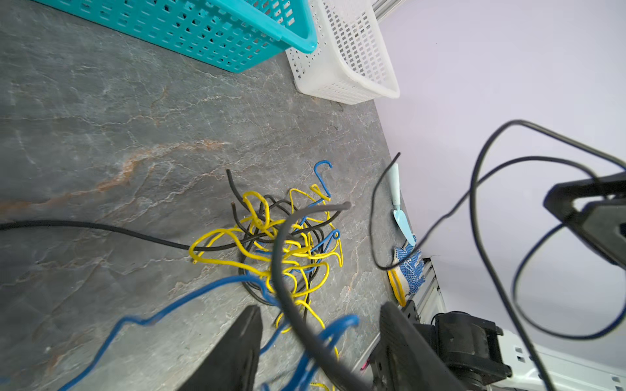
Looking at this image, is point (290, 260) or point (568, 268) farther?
point (568, 268)

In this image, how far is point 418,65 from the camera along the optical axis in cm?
63.9

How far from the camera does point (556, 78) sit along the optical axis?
0.48 metres

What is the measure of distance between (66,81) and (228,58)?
0.443 feet

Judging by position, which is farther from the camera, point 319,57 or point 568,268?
point 568,268

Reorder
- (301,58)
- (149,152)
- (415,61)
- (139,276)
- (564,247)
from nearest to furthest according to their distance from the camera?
(139,276)
(149,152)
(301,58)
(564,247)
(415,61)

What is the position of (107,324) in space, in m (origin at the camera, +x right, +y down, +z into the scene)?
(-0.140, 0.082, 0.147)

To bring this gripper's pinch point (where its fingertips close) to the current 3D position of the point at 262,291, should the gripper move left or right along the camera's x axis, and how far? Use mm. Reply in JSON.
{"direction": "left", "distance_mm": 55}

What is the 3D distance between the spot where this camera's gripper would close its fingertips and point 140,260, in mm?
153

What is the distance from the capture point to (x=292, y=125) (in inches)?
13.56

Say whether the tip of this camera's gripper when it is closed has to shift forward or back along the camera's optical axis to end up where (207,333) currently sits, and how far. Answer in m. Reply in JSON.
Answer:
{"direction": "forward", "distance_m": 0.093}

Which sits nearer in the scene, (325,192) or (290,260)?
(290,260)

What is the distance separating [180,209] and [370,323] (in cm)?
32.5

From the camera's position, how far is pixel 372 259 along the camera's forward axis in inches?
16.37

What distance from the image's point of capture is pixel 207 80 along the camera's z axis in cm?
25.2

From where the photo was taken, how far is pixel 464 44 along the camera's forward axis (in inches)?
22.50

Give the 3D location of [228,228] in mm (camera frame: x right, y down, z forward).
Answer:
(-91, 34, 225)

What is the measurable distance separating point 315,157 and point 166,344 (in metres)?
0.28

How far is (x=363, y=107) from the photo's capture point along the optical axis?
0.58m

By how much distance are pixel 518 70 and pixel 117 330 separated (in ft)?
2.60

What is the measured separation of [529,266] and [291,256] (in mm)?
625

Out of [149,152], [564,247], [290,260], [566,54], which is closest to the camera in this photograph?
[149,152]

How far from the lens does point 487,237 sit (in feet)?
1.91

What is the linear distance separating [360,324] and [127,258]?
0.31 meters

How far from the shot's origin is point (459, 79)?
0.58 metres

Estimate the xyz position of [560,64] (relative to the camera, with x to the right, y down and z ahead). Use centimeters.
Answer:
(52.8, -26.0, 47.7)

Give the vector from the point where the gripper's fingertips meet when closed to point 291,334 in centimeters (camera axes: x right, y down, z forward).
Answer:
(-2.8, 9.8, 15.3)
